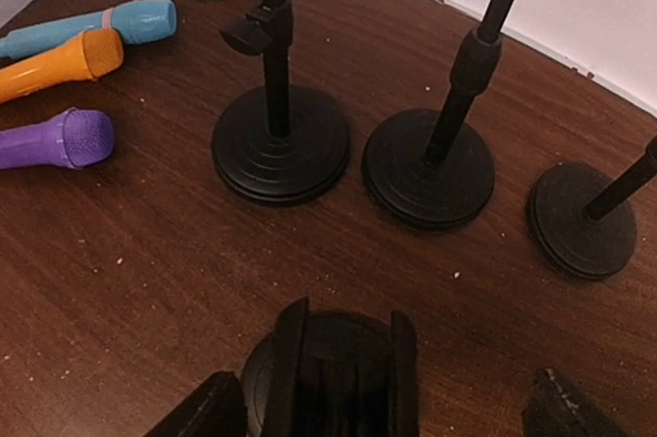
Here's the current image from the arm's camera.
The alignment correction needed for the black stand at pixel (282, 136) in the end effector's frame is 76 mm to the left and 27 mm down.
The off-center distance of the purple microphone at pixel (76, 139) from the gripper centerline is 232 mm to the left.
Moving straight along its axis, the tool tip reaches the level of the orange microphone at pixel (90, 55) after 275 mm.
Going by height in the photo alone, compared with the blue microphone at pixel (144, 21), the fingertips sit lower.
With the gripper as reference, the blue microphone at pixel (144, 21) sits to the left.
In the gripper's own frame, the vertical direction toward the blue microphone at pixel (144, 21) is up.
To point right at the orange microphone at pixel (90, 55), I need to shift 262 mm to the left and 44 mm up.
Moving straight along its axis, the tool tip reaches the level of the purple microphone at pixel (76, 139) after 198 mm.
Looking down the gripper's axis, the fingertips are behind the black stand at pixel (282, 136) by 247 mm.
